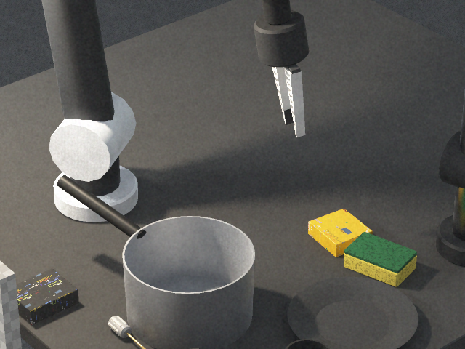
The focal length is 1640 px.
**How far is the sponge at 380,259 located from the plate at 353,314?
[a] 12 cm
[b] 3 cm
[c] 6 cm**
[a] 12 cm

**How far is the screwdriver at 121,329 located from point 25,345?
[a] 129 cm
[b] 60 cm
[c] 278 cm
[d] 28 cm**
[a] 129 cm

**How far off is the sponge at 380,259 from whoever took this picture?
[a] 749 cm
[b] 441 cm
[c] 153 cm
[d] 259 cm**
[d] 259 cm

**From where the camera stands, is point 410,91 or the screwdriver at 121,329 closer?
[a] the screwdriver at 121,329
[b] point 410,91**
[a] the screwdriver at 121,329

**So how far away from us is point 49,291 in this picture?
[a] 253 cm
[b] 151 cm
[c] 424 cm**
[a] 253 cm

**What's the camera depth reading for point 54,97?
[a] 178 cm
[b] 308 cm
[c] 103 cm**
[b] 308 cm

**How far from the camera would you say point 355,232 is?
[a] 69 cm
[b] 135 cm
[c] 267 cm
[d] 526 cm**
[c] 267 cm

